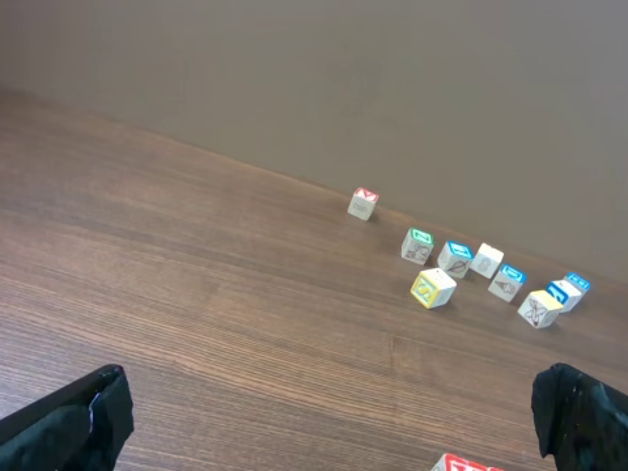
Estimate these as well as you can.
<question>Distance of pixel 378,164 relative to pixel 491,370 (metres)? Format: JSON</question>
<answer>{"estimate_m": 0.322}</answer>
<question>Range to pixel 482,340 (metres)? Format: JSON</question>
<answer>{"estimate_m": 0.416}</answer>
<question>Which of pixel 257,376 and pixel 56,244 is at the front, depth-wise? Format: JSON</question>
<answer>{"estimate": "pixel 257,376"}</answer>
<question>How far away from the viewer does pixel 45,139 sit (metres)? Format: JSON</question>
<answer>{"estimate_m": 0.506}</answer>
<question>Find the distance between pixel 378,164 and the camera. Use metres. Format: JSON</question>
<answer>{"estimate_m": 0.598}</answer>
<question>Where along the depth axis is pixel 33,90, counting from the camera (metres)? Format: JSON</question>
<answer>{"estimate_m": 0.600}</answer>
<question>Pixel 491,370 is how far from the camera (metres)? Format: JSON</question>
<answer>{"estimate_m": 0.380}</answer>
